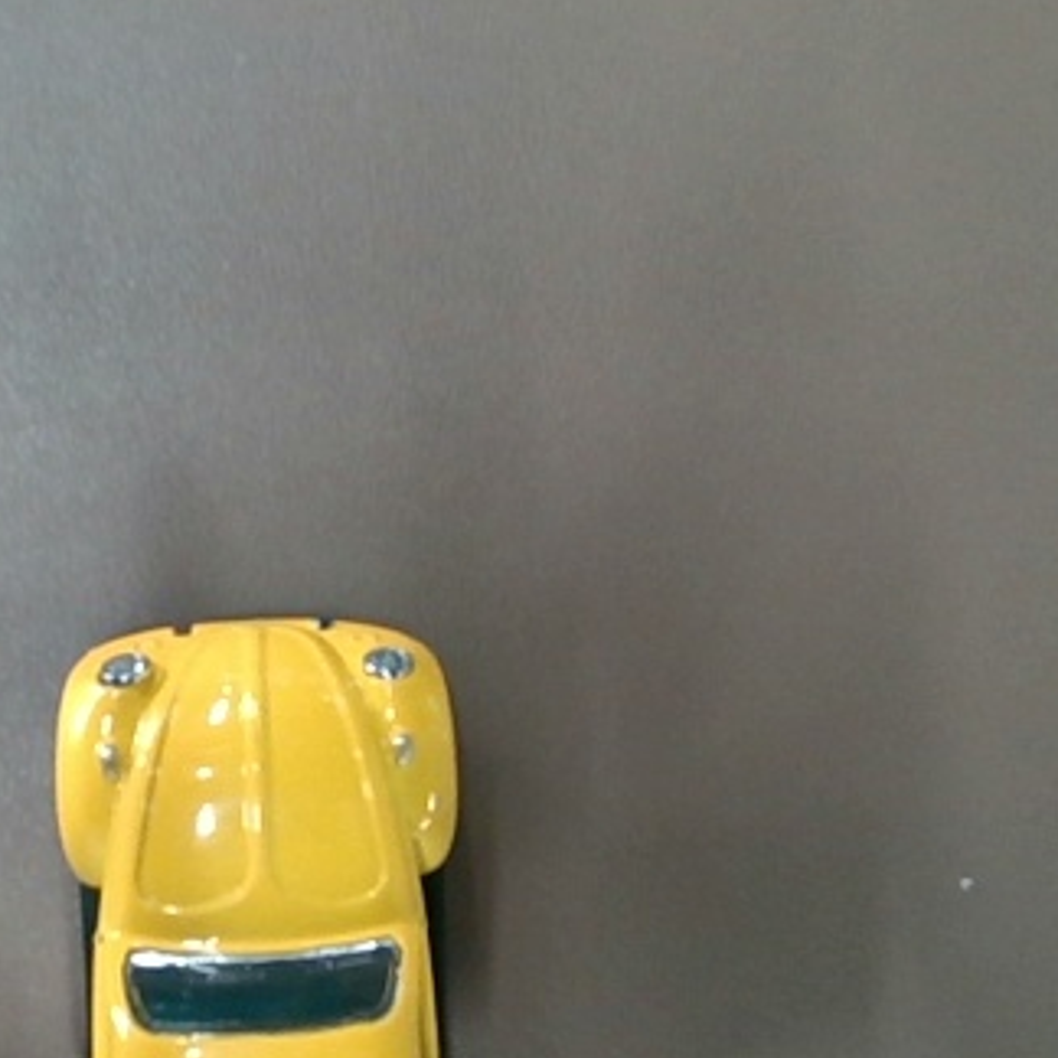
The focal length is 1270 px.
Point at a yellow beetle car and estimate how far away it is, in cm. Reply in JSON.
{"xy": [253, 772], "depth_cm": 13.2}
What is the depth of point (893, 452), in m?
0.168
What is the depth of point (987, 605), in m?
0.171
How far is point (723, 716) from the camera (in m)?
0.168
